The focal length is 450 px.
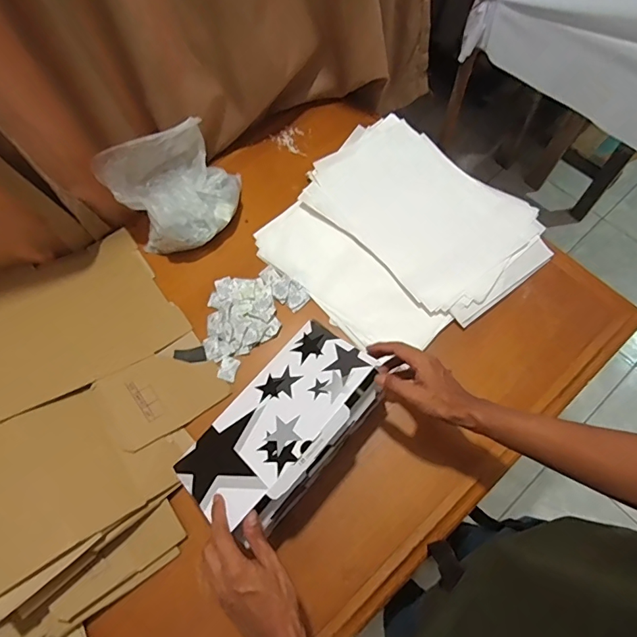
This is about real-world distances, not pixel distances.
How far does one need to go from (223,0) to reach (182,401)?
2.018 feet

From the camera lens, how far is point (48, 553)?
58.0cm

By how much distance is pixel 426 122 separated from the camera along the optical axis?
1.746m

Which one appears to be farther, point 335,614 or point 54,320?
point 54,320

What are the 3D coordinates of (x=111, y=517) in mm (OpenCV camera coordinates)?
(-288, 277, 630)

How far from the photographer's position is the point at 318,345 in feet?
2.101

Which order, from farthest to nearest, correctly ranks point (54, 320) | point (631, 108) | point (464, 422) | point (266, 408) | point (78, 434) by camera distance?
point (631, 108), point (54, 320), point (78, 434), point (266, 408), point (464, 422)

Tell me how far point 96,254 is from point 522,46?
3.175ft

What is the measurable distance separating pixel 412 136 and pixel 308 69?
9.81 inches

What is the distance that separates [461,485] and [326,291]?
380 mm

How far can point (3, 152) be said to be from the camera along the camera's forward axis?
1.913 ft

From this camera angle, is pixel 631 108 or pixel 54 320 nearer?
pixel 54 320

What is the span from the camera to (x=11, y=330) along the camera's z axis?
0.744m

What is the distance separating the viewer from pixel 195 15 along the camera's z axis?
674 mm

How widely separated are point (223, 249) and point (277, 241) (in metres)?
0.110

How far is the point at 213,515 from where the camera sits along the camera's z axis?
531 millimetres

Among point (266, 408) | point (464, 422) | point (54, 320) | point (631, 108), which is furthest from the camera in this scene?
point (631, 108)

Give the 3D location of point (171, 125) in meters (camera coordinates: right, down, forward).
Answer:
(-0.257, -0.337, 0.790)

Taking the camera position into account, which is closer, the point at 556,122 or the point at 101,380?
the point at 101,380

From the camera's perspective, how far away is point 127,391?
2.397 ft

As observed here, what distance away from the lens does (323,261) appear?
826 millimetres

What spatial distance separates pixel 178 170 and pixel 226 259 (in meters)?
0.182

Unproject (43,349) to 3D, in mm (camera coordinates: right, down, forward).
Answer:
(-449, 50, 739)
